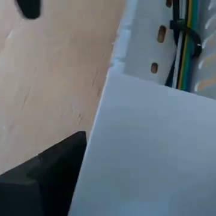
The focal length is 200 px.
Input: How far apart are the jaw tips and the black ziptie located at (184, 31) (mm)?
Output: 78 mm
